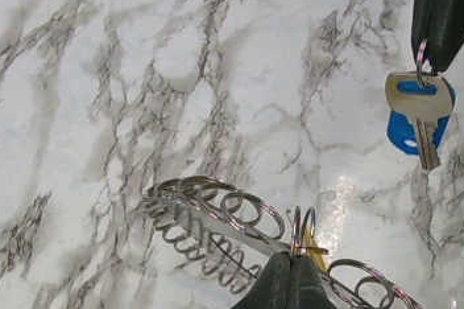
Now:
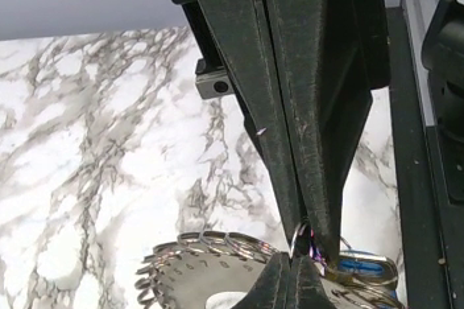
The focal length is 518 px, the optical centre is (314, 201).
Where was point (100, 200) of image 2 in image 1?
[227, 8]
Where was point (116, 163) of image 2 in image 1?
out of view
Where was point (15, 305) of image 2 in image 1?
[128, 94]
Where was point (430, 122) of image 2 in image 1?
out of view
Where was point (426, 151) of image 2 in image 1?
out of view
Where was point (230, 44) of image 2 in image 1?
moved
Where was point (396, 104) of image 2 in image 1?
out of view
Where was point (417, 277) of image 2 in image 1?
out of view
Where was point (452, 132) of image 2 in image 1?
out of view
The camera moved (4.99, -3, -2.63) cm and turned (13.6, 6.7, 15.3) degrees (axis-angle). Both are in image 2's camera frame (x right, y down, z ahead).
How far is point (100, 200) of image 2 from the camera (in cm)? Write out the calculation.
Same point in image 1: (227, 8)
Lens distortion: small
Corrected for the turn = (227, 8) rotated by (-13.6, -6.7, -15.3) degrees = (139, 170)
Parallax in x = 139 - 100 = 39 px
Pixels from centre = 139 - 314 = -175 px
Depth = (focal length * move right - pixels from centre * move ahead) / parallax = (518 * 4.99 - (-175) * (-2.63)) / 39 = (2584.82 - 460.25) / 39 = 2124.57 / 39 = 54.5 cm
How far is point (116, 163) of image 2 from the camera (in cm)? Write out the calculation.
Same point in image 1: out of view, so can't triangulate
Depth by eye ~ 58.1 cm
